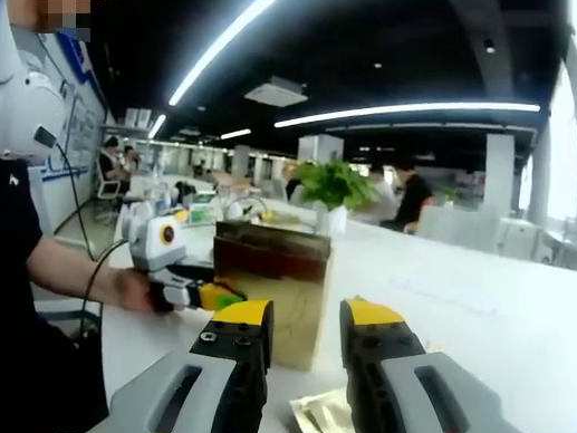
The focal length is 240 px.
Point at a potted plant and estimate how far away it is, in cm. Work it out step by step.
Location: (330, 183)
Opposite edges: (298, 167), (346, 209)
Size in pixels = √((346 - 298)² + (209 - 167)²) = 64 px
Actual size ≈ 27.4 cm
Distance = focal length × actual size / size in pixels = 240 × 27.4 / 64 = 102.8 cm
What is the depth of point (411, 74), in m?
2.94
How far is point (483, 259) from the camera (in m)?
0.71
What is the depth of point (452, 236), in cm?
104.1
